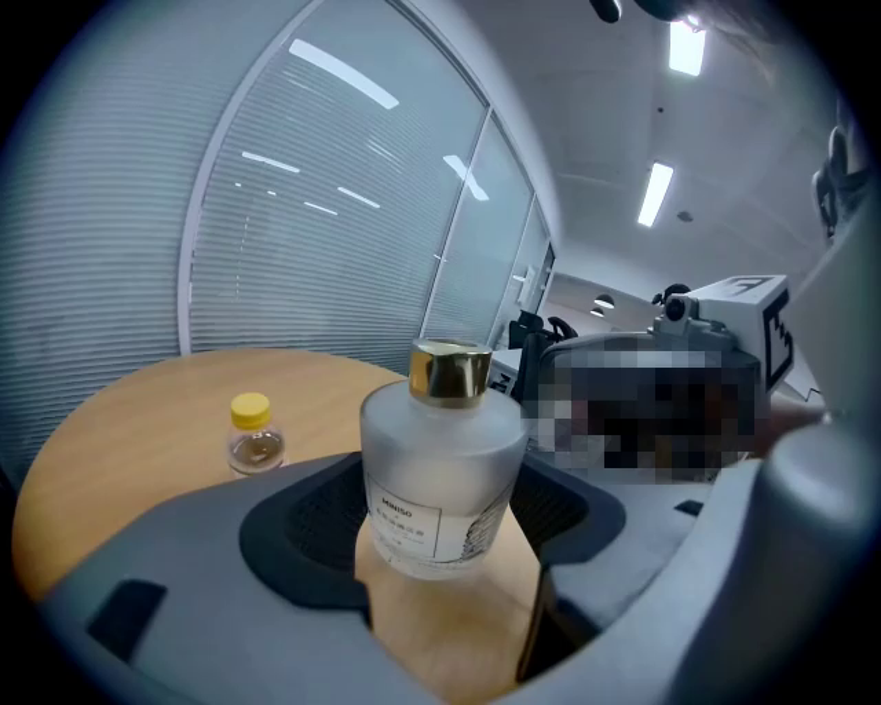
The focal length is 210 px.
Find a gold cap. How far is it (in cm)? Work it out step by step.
Position in the image: (450, 371)
Opposite edges: (410, 368), (486, 379)
Apparent span = √((486 − 410)² + (379 − 368)²) = 77 px
Actual span ≈ 2.4 cm
Depth = focal length × actual span ÷ apparent span = 210 × 2.4 ÷ 77 = 6.5 cm
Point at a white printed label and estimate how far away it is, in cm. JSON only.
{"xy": [412, 526], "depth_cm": 6.1}
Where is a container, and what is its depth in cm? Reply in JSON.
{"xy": [442, 474], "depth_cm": 5.5}
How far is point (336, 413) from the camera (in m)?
0.436
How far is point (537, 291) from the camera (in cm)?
342.4
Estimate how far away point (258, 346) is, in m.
0.590
